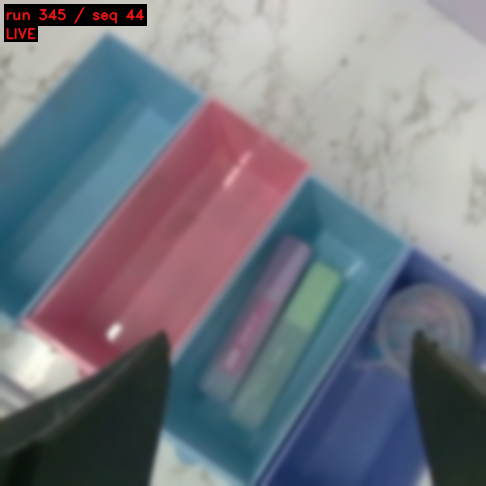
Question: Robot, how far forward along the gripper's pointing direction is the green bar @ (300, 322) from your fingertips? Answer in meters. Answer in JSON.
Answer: {"answer_m": 0.118}

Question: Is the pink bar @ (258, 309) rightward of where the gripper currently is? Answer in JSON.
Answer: {"answer": false}

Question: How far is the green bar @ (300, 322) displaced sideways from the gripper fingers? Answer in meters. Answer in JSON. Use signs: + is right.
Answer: {"right_m": 0.006}

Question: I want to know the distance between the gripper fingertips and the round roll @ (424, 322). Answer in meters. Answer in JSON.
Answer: {"answer_m": 0.190}

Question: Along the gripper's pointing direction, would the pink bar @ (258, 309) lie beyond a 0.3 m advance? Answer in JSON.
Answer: {"answer": false}

